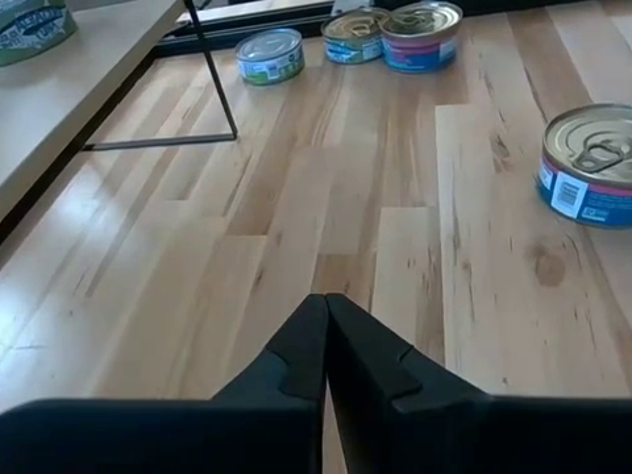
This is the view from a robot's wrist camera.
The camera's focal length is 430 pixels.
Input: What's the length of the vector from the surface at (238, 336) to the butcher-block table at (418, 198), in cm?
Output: Just about 18 cm.
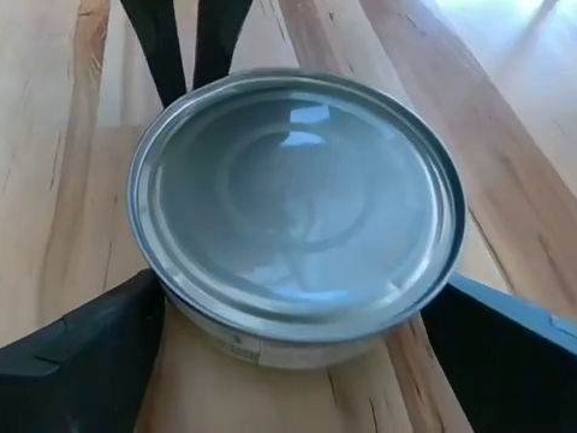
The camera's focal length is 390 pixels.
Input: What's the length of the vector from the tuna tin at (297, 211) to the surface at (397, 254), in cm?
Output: Just about 2 cm.
